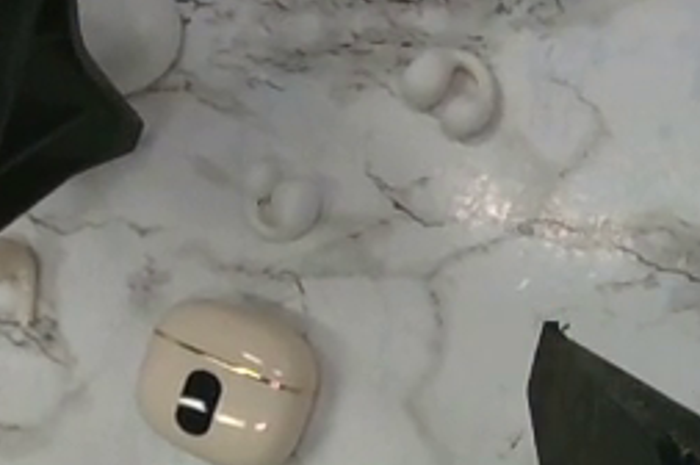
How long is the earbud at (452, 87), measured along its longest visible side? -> 0.028 metres
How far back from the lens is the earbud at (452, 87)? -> 0.318 metres
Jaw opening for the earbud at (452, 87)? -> 0.020 metres
